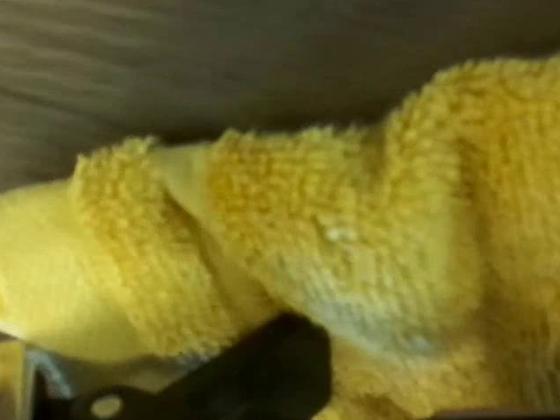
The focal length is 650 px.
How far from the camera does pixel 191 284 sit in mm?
126

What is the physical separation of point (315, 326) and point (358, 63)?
51 millimetres

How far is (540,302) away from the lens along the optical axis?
0.11 meters

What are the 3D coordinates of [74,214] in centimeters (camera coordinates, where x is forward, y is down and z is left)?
(12.4, 0.1, 3.7)

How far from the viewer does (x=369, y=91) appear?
116mm

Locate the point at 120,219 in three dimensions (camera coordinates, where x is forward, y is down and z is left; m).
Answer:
(0.121, 0.002, 0.028)

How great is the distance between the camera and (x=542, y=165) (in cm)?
10.1

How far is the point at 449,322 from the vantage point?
11.6 cm

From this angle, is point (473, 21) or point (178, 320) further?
point (178, 320)

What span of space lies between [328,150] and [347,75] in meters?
0.01

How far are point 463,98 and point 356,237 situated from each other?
0.097 ft

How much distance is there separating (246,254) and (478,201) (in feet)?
0.14

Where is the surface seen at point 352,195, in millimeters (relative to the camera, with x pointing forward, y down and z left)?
(111, -3, -13)

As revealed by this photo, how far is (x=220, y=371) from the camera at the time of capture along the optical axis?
0.11 m

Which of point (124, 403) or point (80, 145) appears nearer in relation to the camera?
point (124, 403)

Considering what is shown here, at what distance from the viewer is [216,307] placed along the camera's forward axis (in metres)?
0.13

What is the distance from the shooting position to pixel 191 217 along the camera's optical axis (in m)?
0.12

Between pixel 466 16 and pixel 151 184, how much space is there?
6.3cm

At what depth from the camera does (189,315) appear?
128 mm

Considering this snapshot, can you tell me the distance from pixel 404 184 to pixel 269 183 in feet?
0.08

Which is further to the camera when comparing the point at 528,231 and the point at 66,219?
the point at 66,219
